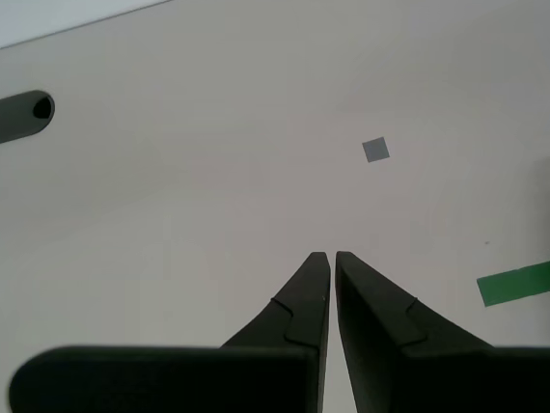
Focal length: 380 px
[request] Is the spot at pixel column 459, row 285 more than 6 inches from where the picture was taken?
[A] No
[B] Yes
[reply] [B] Yes
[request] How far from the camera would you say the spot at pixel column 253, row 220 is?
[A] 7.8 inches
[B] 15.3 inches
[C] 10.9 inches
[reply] [B] 15.3 inches
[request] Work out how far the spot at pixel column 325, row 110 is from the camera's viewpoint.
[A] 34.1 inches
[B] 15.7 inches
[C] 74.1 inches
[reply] [B] 15.7 inches
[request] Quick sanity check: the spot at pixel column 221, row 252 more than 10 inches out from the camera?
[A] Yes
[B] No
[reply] [A] Yes
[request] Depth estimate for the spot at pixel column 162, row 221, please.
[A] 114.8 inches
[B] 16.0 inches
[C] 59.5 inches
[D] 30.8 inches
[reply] [B] 16.0 inches
